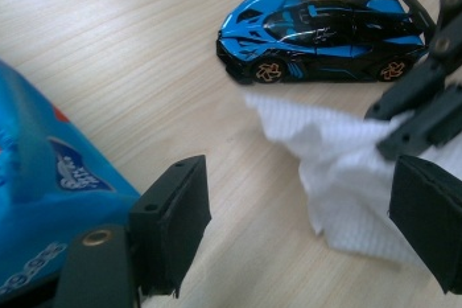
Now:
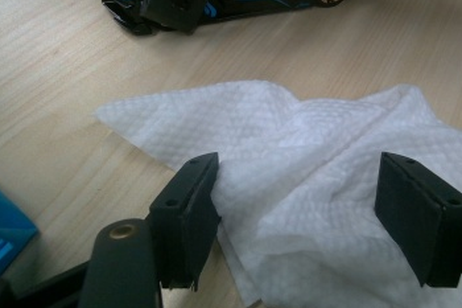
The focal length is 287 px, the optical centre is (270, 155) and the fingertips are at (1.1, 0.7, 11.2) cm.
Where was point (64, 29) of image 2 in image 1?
[175, 70]
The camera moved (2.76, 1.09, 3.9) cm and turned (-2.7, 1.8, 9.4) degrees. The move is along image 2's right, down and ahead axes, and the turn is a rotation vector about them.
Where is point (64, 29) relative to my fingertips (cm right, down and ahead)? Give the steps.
Same point in image 1: (175, 70)
Lens distortion: small
With the camera's turn undone = (175, 70) rotated by (2.7, -1.8, -9.4) degrees = (149, 72)
Parallax in x = 149 − 64 = 85 px
Pixels from centre = 149 − 270 = -121 px
Depth = (focal length × move right − pixels from centre × move ahead) / parallax = (287 × 2.76 − (-121) × 3.9) / 85 = (792.12 − (-471.9)) / 85 = 1264.02 / 85 = 14.9 cm
Right of the camera ≈ -10.9 cm
Down from the camera ≈ -6.6 cm
From the fingertips = (right, down, depth) − fingertips = (-10.9, -6.6, 14.9) − (1.1, 0.7, 11.2) = (-12.0, -7.3, 3.7) cm
Would the fingertips close on that exact spot? no
